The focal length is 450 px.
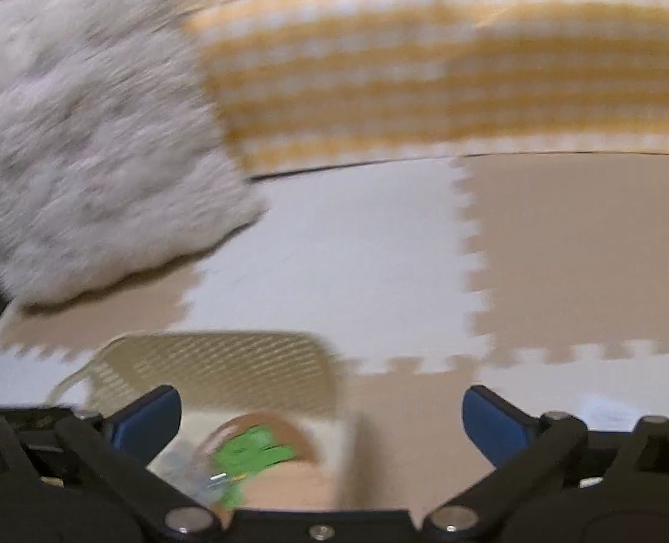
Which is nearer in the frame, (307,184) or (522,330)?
(522,330)

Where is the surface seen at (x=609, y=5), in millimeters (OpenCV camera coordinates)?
(281, -272, 338)

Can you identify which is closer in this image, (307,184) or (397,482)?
(397,482)

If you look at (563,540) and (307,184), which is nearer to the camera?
(563,540)

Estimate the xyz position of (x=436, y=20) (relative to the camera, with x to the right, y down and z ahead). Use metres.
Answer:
(0.103, -0.251, 0.396)

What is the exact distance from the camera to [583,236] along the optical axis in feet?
1.286

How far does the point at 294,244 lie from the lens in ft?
1.576

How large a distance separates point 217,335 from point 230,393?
0.221ft

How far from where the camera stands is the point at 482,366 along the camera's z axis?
0.327 metres

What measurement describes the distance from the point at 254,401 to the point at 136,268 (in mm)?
242

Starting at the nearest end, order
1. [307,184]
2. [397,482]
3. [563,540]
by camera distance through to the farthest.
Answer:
1. [563,540]
2. [397,482]
3. [307,184]

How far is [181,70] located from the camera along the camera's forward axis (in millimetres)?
414

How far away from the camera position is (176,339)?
293mm

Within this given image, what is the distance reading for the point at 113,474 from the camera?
6.3cm

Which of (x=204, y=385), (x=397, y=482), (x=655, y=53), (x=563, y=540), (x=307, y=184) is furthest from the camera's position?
(x=307, y=184)

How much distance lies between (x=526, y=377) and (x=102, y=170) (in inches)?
16.85

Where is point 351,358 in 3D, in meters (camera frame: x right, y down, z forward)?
(0.014, 0.070, 0.362)

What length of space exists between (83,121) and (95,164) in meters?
0.046

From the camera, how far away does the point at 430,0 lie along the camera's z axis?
386 millimetres

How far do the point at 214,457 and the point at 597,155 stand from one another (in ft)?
1.729

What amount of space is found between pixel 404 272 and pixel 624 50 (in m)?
0.349

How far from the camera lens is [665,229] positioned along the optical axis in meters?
0.370

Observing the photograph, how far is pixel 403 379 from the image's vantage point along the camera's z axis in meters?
0.336
